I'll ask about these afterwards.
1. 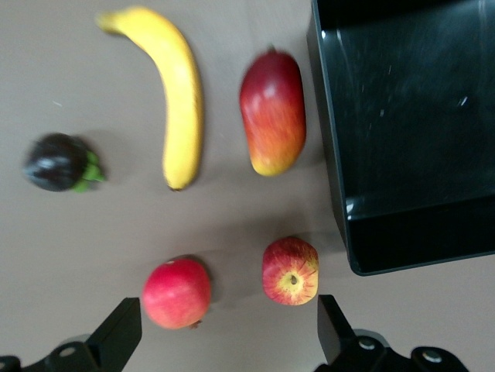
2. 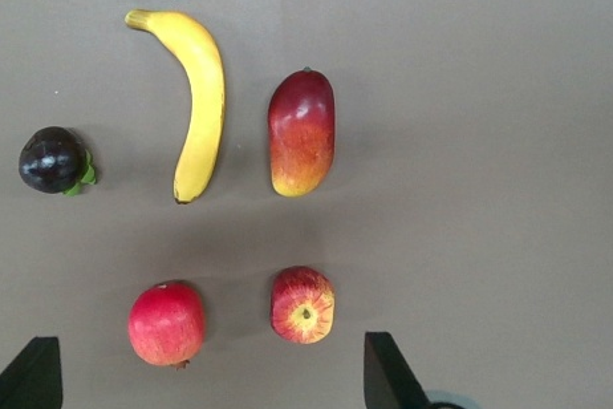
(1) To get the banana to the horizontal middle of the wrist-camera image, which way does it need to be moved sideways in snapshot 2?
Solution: Right.
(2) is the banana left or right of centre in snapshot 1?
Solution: Left.
